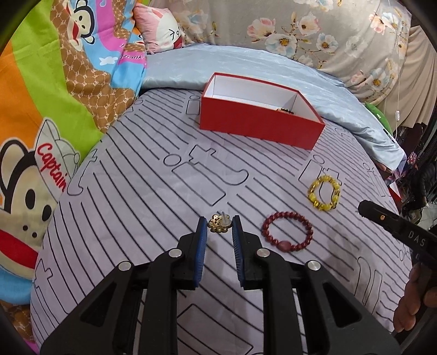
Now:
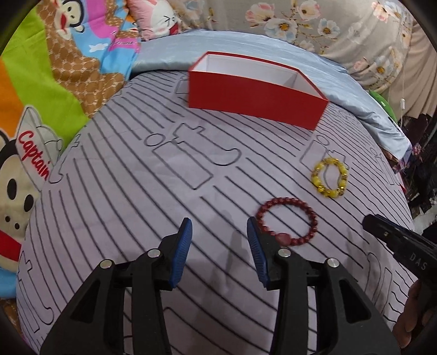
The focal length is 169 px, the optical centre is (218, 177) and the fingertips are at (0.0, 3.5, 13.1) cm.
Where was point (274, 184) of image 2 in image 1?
[277, 200]
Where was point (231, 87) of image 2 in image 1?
[238, 113]
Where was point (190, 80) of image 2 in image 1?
[201, 104]
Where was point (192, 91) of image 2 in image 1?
[203, 114]
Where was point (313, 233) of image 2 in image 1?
[309, 240]
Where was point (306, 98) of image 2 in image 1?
[305, 123]
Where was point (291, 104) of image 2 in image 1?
[291, 128]
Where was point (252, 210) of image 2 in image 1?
[260, 222]
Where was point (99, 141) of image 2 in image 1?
[118, 158]
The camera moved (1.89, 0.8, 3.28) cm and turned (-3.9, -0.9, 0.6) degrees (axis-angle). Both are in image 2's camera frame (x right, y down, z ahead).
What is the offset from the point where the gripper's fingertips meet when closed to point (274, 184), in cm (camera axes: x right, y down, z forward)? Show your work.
In image 1: (277, 200)
Lens distortion: small
Without the rotation = (277, 200) rotated by (3.9, 0.9, -0.6) degrees = (280, 188)
Parallax in x = 280 - 274 = 6 px, too small to triangulate
Estimated depth ≈ 18.2 cm
Right of the camera ≈ 6.3 cm
Down from the camera ≈ 0.8 cm
Offset = (right, down, depth) - fingertips = (6.3, 0.8, 18.2) - (0.0, 3.5, 13.1) = (6.3, -2.7, 5.1) cm
Between the fingers? no
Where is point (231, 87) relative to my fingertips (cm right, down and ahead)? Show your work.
In image 1: (238, 113)
Lens distortion: too large to triangulate
Estimated depth ≈ 22.3 cm
Right of the camera ≈ 1.8 cm
Down from the camera ≈ -13.2 cm
Offset = (right, down, depth) - fingertips = (1.8, -13.2, 22.3) - (0.0, 3.5, 13.1) = (1.8, -16.7, 9.2) cm
Between the fingers? no
